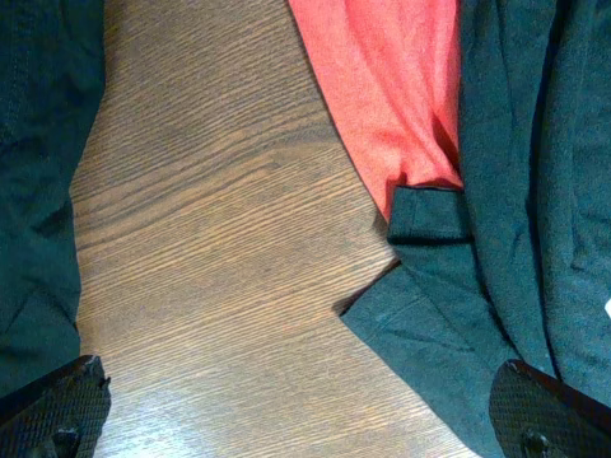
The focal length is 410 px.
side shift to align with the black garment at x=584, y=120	right: 14.8 cm
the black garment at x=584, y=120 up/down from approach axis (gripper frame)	up: 3.4 cm
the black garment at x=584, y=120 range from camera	21.3 cm
